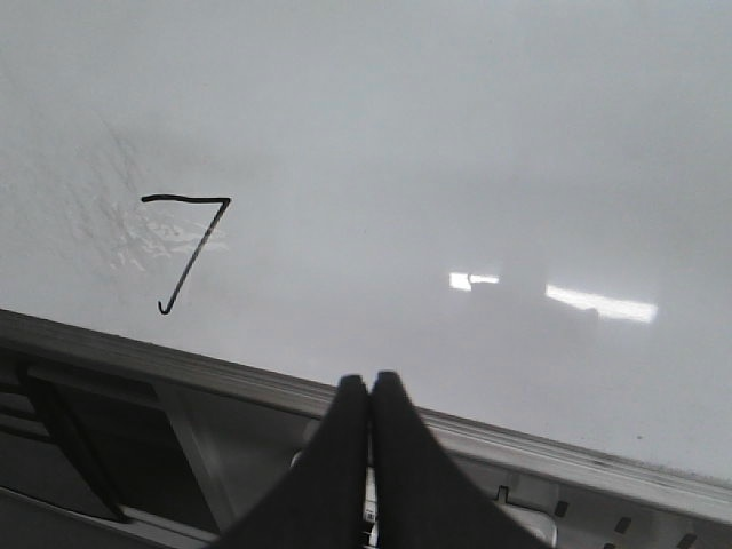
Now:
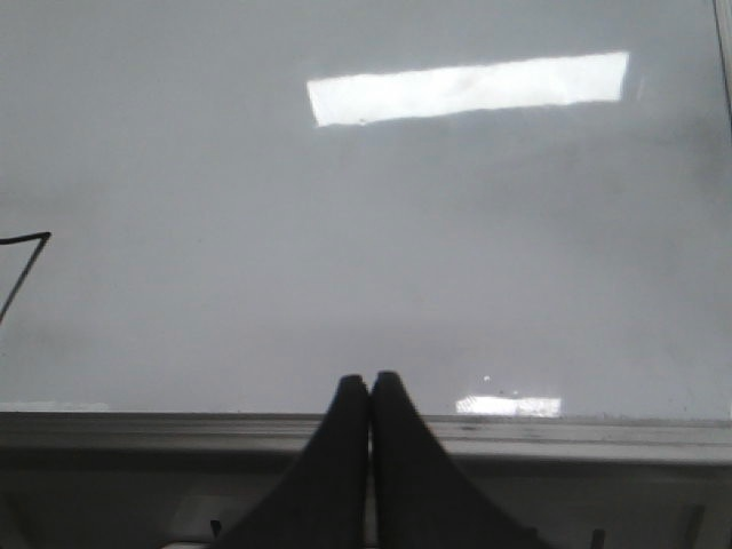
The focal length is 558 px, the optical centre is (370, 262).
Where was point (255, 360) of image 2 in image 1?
[405, 354]
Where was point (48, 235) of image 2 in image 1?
[228, 200]
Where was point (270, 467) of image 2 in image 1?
hidden
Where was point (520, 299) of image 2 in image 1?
[681, 351]
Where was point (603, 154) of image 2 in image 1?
out of view
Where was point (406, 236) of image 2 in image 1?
[572, 264]
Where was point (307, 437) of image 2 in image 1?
[445, 432]
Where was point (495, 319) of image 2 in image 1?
[649, 366]
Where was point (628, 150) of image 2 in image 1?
out of view
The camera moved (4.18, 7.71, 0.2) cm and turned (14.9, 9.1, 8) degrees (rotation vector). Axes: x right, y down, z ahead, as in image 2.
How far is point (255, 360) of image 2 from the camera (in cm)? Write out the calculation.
Same point in image 1: (405, 354)
Lens distortion: small
Without the rotation = (405, 354) rotated by (-14.9, -9.1, -8) degrees = (339, 513)
Shift in y = 513 − 360 = 153 px
Pixels from centre = 513 − 262 = 251 px
Depth = (focal length × move down − pixels from centre × move ahead) / shift = (558 × 7.71 − 251 × 0.2) / 153 = (4302.18 − 50.2) / 153 = 4251.98 / 153 = 27.8 cm
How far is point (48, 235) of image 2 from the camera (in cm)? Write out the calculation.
Same point in image 1: (228, 200)
Lens distortion: small
Without the rotation = (228, 200) rotated by (-14.9, -9.1, -8) degrees = (129, 375)
Shift in y = 375 − 235 = 140 px
Pixels from centre = 375 − 262 = 113 px
Depth = (focal length × move down − pixels from centre × move ahead) / shift = (558 × 7.71 − 113 × 0.2) / 140 = (4302.18 − 22.6) / 140 = 4279.58 / 140 = 30.6 cm
